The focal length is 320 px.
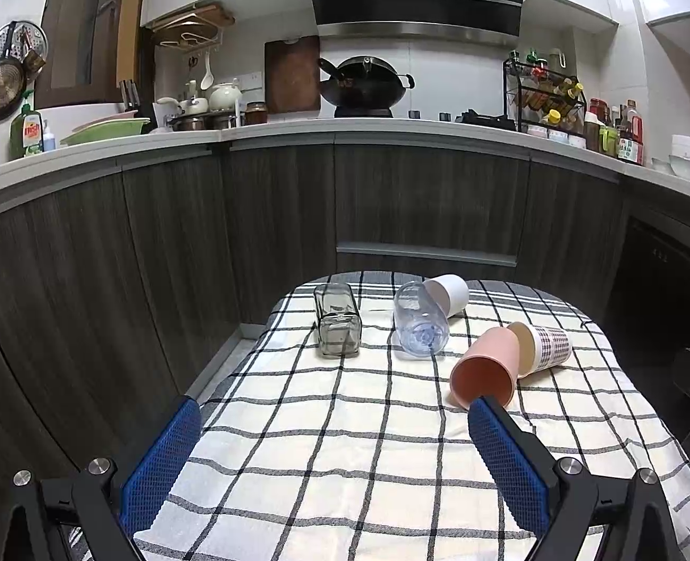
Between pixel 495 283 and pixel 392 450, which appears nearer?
pixel 392 450

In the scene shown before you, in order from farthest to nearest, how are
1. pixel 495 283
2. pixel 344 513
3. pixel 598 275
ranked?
pixel 598 275
pixel 495 283
pixel 344 513

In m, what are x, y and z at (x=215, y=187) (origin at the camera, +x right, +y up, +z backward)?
(-0.415, 0.308, -0.961)

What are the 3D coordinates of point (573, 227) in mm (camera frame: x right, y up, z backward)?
(739, 187, -849)

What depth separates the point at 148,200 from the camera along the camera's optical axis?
660mm

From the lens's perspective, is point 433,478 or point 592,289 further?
point 592,289

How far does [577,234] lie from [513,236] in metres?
0.240

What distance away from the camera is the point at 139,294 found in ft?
2.159

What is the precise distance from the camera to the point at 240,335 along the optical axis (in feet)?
4.005

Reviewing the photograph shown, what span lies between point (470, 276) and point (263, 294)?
2.366ft

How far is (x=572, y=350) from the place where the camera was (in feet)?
1.348

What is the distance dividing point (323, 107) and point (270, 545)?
1.544 metres

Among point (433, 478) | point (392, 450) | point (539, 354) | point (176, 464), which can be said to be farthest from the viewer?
point (539, 354)

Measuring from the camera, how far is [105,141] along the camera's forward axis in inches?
18.73

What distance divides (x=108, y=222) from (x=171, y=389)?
1.629ft

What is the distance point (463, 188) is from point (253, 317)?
2.859 ft

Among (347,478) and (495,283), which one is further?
(495,283)

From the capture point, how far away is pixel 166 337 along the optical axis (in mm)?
764

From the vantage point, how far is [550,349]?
1.125ft

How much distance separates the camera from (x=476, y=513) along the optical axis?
0.203 m

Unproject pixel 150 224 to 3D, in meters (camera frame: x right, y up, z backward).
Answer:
(-0.471, 0.145, -0.681)

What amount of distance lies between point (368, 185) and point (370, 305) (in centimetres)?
50.8

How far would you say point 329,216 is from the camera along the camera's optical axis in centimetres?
99.6
